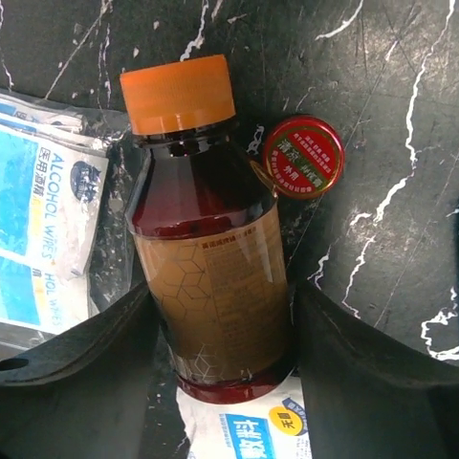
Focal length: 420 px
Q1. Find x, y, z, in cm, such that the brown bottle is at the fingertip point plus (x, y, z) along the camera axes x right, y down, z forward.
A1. (-0.4, -1.8, -4.3)

